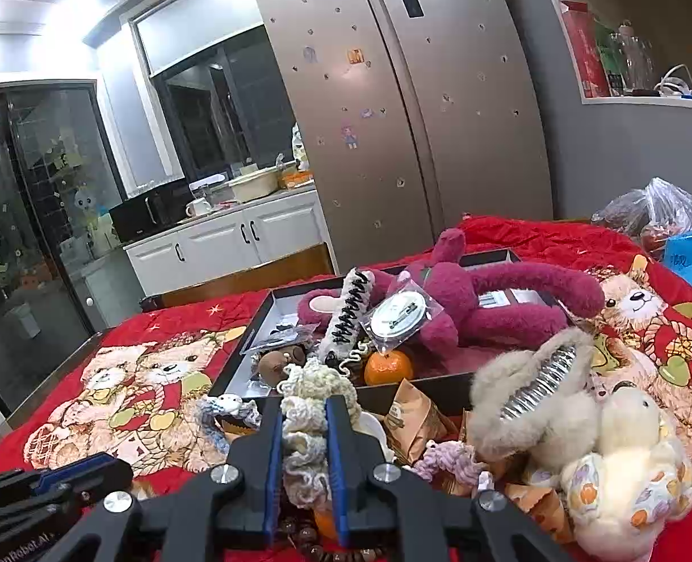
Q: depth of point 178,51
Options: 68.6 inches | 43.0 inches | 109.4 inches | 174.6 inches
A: 68.6 inches
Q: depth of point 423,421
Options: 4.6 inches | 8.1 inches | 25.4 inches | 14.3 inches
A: 8.1 inches
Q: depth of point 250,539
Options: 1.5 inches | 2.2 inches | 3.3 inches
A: 2.2 inches
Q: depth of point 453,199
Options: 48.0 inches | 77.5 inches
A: 48.0 inches
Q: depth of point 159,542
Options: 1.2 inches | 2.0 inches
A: 2.0 inches
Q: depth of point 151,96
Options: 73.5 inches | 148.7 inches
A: 73.5 inches
